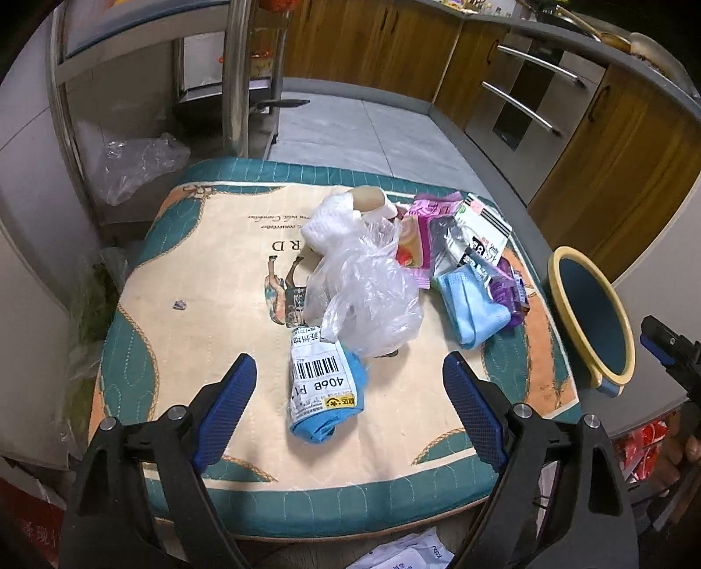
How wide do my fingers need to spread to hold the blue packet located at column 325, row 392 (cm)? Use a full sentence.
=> From the image, the width of the blue packet located at column 325, row 392 is estimated at 4.7 centimeters.
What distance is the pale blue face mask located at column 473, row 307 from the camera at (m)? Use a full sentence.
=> The pale blue face mask located at column 473, row 307 has a depth from the camera of 0.221 meters.
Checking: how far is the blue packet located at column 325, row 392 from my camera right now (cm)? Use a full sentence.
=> Relative to the camera, the blue packet located at column 325, row 392 sits at a depth of 14.9 centimeters.
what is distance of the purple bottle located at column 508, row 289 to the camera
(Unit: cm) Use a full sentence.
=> Measured from the camera, the purple bottle located at column 508, row 289 is 25.8 centimeters away.
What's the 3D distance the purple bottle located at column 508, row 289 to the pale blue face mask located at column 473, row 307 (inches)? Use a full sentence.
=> The estimated distance from the pale blue face mask located at column 473, row 307 to the purple bottle located at column 508, row 289 is 3.0 inches.
